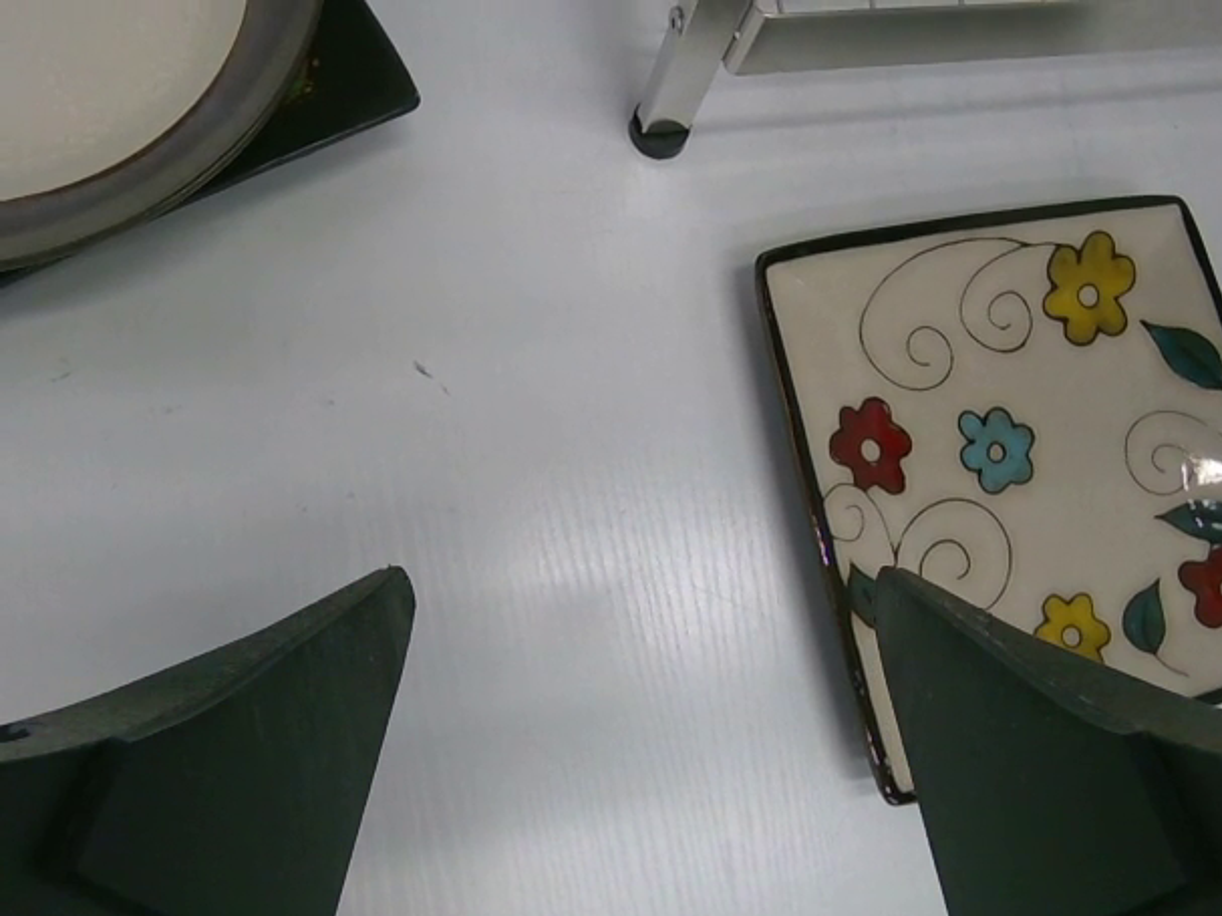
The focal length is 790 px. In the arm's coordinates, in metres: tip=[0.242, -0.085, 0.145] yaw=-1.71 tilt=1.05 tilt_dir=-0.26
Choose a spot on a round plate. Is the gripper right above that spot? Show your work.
Round plate: at (51, 222)
Spot straight below the gripper: (567, 599)
Gap right in the image ≈ -0.154 m
Gap up in the image ≈ 0.106 m
Image right, in the arm's axes = (cos(yaw), sin(yaw)) = (cos(-1.71), sin(-1.71)) = (-0.139, -0.990)
Image up, in the arm's axes = (-sin(yaw), cos(yaw)) = (0.990, -0.139)
Move = gap right · image right + gap up · image up = -0.154 · (-0.139, -0.990) + 0.106 · (0.990, -0.139) = (0.126, 0.138) m
New position = tip + move = (0.242, -0.085) + (0.126, 0.138) = (0.368, 0.053) m
Distance to move = √(0.126² + 0.138²) = 0.187 m
Lined up (within 0.02 m)? 0.187 ≥ 0.02, so no
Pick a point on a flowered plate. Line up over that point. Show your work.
Flowered plate: at (1027, 423)
Spot straight below the gripper: (567, 599)
Gap right in the image ≈ 0.187 m
Gap up in the image ≈ 0.072 m
Image right, in the arm's axes = (cos(yaw), sin(yaw)) = (cos(-1.71), sin(-1.71)) = (-0.139, -0.990)
Image up, in the arm's axes = (-sin(yaw), cos(yaw)) = (0.990, -0.139)
Move = gap right · image right + gap up · image up = 0.187 · (-0.139, -0.990) + 0.072 · (0.990, -0.139) = (0.045, -0.195) m
New position = tip + move = (0.242, -0.085) + (0.045, -0.195) = (0.287, -0.280) m
Distance to move = √(0.045² + (-0.195)²) = 0.200 m
Lined up before moving (within 0.02 m)? 0.200 ≥ 0.02, so no
